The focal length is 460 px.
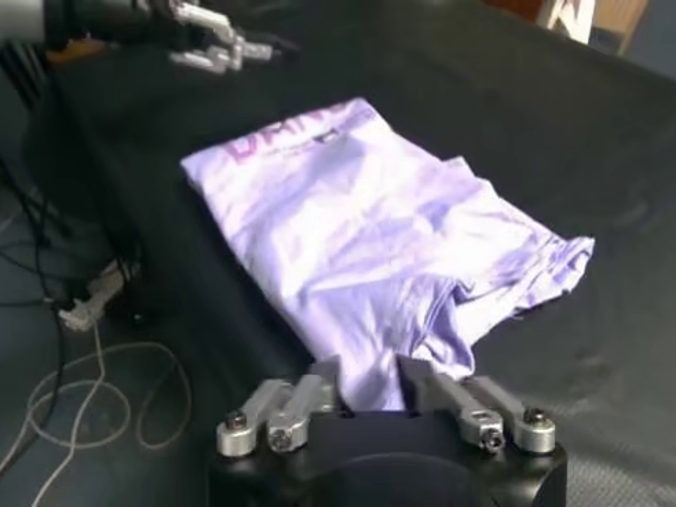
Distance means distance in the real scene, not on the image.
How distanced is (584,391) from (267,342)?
199mm

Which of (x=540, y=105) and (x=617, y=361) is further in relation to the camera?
(x=540, y=105)

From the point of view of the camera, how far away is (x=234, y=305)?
31.6cm

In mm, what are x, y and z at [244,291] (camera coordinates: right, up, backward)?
(-67, -27, -324)

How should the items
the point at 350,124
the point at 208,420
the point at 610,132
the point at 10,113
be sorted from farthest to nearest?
the point at 10,113, the point at 208,420, the point at 610,132, the point at 350,124

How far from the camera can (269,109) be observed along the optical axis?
494 mm

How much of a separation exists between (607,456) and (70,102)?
590 mm

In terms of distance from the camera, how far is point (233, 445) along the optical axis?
0.470 feet

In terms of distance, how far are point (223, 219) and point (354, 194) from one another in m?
0.099

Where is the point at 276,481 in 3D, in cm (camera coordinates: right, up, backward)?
(-1.8, -6.7, -13.2)

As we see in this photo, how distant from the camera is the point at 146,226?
0.371 metres

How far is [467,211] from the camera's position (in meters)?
0.331

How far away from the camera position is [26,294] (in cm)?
128.1

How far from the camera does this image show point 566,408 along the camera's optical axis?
10.31 inches

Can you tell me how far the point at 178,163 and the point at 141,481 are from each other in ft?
2.662

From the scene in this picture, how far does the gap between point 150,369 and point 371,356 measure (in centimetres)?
100.2

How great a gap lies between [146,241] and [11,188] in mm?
1167

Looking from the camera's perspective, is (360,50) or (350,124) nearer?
(350,124)

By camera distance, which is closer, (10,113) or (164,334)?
(164,334)

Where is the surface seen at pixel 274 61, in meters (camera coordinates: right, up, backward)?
(-0.079, 0.240, -0.570)

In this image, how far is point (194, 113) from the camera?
0.488 metres

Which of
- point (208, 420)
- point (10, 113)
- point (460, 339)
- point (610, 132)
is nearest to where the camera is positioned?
point (460, 339)

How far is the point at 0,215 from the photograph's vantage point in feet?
4.945
